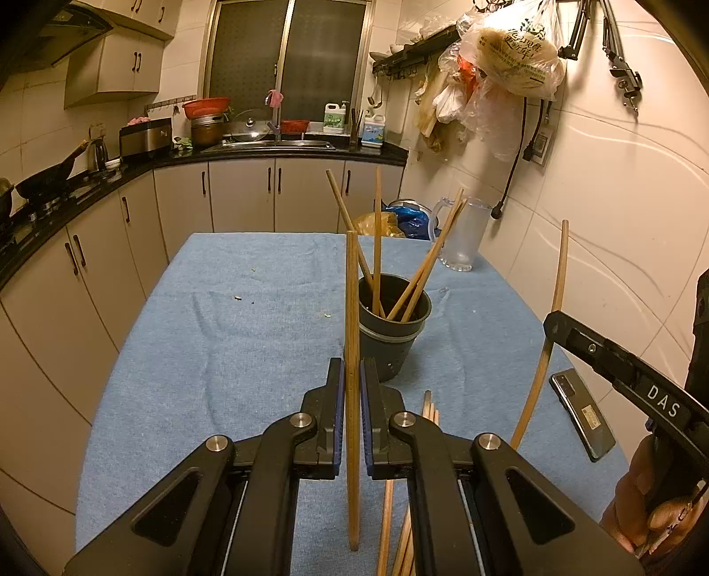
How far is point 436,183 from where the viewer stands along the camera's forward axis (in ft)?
3.551

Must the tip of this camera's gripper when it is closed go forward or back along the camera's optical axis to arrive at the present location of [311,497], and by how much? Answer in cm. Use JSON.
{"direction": "forward", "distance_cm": 6.0}

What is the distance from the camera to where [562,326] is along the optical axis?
130mm

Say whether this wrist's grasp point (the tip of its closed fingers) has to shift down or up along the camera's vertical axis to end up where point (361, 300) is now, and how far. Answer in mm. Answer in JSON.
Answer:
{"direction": "up", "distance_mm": 30}

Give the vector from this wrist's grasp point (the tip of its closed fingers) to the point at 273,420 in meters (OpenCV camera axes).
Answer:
(-0.080, 0.092, 0.117)

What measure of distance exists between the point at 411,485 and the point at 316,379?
249mm

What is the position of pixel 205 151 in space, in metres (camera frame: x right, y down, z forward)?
(-0.826, -0.808, 1.213)

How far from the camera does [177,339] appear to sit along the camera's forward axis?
1.002 ft

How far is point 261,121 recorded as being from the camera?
1551 mm

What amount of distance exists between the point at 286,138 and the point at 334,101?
0.466 m

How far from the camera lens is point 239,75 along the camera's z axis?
132.0 centimetres

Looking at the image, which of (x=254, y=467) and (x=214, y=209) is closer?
(x=254, y=467)

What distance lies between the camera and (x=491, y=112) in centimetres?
54.7

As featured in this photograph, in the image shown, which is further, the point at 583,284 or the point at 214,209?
the point at 214,209

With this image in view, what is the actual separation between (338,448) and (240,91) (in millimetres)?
2144

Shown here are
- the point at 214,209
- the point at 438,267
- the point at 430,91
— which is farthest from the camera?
the point at 214,209

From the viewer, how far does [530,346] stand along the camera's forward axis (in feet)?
1.276

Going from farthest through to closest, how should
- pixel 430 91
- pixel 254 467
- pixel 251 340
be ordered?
pixel 430 91 → pixel 251 340 → pixel 254 467

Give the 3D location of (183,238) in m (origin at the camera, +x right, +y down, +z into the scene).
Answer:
(-1.015, -0.345, 1.385)

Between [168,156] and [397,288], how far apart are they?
63.42 inches

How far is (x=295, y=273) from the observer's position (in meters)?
0.464

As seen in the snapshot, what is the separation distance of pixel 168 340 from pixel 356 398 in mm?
308

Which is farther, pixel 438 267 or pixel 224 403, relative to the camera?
pixel 438 267

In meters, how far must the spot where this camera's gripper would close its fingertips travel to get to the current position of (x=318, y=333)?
0.234

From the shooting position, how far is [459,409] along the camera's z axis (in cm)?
28.6

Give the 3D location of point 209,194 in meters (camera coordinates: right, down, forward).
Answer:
(-0.785, -0.552, 1.271)

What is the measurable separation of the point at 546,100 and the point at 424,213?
2.039 ft
